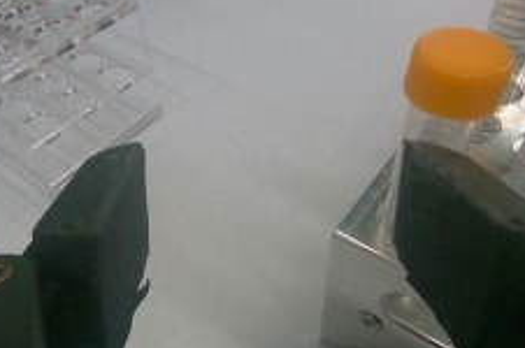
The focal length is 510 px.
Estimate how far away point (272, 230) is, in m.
0.236
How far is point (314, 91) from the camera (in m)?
0.300
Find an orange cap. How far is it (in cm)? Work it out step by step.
Position in the image: (461, 63)
Edges: (409, 61), (504, 85)
Apparent size = sqrt((504 - 409)^2 + (85 - 61)^2) = 98 px
Actual size: about 2.0 cm
Distance = focal length * actual size / apparent size = 510 * 2.0 / 98 = 10.4 cm
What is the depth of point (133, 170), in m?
0.096
